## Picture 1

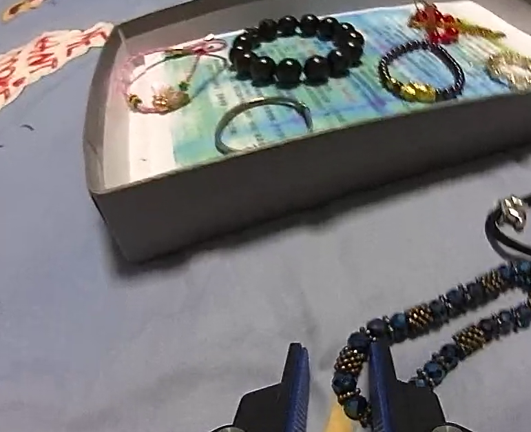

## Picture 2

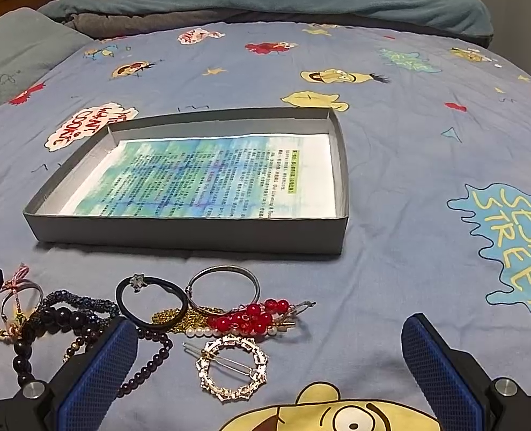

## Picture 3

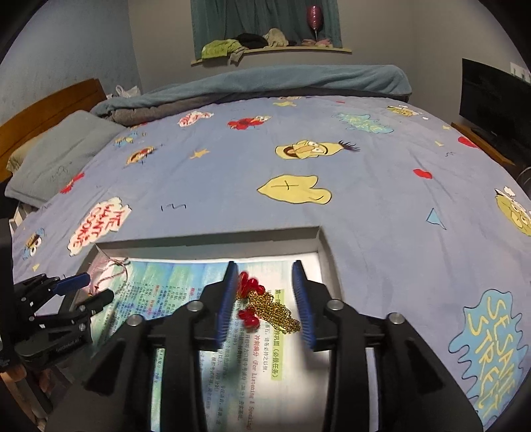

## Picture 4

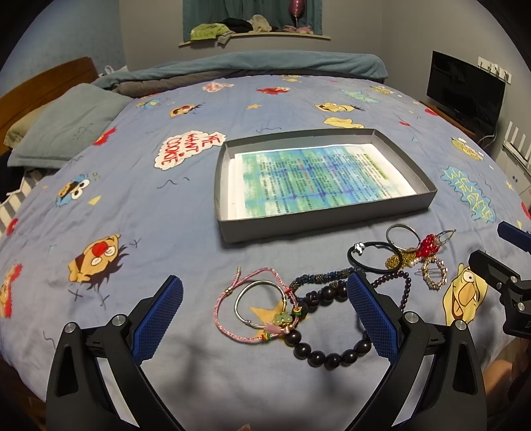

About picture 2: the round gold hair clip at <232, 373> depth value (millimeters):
173
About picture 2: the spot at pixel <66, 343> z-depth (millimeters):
194
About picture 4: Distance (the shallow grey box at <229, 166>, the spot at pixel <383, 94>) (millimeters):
846
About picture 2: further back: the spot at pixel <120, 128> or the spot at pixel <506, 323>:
spot at pixel <120, 128>
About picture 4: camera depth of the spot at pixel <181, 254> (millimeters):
218
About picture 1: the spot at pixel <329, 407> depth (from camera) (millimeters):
107
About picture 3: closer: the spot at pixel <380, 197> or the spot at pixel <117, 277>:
spot at pixel <117, 277>
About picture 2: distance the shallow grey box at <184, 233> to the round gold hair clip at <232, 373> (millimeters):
108
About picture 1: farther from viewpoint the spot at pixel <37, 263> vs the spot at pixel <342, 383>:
spot at pixel <37, 263>
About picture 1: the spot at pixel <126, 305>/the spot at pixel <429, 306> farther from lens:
spot at pixel <126, 305>
